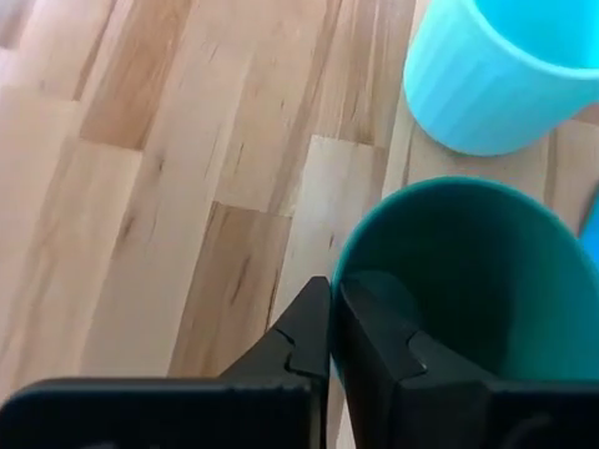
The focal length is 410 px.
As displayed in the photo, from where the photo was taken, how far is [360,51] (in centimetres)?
23.8

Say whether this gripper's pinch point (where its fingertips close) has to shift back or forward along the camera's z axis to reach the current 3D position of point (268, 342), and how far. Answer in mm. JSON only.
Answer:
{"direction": "back", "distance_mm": 40}

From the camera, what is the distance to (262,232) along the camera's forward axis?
21.3 cm

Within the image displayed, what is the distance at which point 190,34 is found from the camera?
9.38 inches

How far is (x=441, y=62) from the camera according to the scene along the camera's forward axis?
16.9cm

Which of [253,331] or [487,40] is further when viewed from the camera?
[253,331]

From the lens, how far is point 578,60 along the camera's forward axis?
18.0 cm

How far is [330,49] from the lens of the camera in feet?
0.78

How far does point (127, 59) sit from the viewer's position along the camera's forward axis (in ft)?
0.77

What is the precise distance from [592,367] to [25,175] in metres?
0.26

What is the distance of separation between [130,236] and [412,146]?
0.523 feet

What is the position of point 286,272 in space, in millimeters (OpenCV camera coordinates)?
(-7, 25, 208)

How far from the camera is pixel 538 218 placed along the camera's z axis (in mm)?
113

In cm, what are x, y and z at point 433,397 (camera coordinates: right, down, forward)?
(1.6, 2.1, 4.8)

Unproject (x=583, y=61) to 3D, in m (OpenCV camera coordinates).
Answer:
(0.126, -0.072, 0.177)

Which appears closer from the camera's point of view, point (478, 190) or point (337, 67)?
point (478, 190)

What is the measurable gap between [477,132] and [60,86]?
0.741 feet

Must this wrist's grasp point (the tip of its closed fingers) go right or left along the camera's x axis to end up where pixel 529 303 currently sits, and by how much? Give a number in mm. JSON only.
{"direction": "right", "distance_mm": 62}

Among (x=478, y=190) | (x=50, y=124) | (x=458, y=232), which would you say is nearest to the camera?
(x=478, y=190)

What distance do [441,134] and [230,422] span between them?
200mm

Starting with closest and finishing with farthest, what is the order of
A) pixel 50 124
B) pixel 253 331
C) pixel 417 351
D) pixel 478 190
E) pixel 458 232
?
pixel 417 351
pixel 478 190
pixel 458 232
pixel 253 331
pixel 50 124

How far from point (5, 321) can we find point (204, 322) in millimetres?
99

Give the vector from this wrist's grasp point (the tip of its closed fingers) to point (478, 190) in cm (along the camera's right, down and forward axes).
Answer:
(4.1, -3.0, 0.6)

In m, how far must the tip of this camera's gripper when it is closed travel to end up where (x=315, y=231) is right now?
0.10

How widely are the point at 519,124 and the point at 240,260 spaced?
14.5cm

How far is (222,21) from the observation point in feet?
0.79
